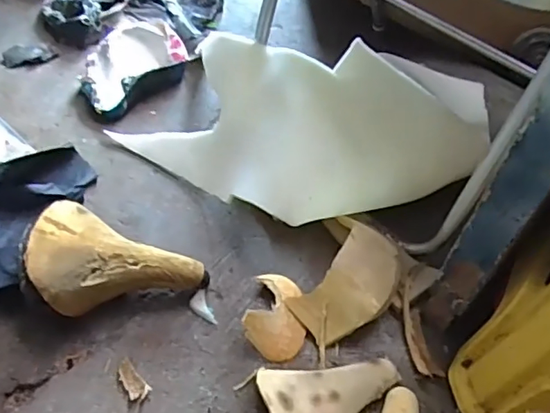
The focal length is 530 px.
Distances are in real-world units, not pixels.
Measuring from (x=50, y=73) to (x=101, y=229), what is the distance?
17.90 inches

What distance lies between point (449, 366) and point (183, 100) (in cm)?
64.0

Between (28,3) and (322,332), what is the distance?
39.28 inches

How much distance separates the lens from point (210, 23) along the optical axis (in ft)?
3.817

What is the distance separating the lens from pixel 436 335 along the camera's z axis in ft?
2.432

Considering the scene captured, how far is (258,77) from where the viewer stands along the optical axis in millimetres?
813

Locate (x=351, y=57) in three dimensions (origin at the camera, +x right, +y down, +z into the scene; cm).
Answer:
(10.9, -21.1, 76.0)

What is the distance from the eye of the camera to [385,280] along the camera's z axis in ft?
2.354

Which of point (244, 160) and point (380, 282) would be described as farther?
point (244, 160)

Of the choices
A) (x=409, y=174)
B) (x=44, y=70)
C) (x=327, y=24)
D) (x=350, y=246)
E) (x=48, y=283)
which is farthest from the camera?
(x=327, y=24)

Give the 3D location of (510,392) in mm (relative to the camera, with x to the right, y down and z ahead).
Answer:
(270, 214, 614)

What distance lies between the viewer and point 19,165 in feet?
2.741

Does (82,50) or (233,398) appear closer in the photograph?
(233,398)

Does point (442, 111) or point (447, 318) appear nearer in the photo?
point (447, 318)

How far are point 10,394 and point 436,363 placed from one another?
1.818ft

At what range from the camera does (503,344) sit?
0.622 m

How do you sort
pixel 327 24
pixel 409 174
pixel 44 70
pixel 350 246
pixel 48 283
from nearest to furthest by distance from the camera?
pixel 48 283 < pixel 350 246 < pixel 409 174 < pixel 44 70 < pixel 327 24

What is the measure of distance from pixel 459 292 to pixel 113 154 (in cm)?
58.9

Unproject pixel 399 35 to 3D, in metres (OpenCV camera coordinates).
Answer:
(0.256, -0.351, 1.099)

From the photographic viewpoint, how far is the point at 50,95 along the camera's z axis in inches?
38.88

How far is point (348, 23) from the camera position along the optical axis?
1119 millimetres

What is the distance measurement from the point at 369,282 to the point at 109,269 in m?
0.344

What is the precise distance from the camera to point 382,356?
0.720 meters
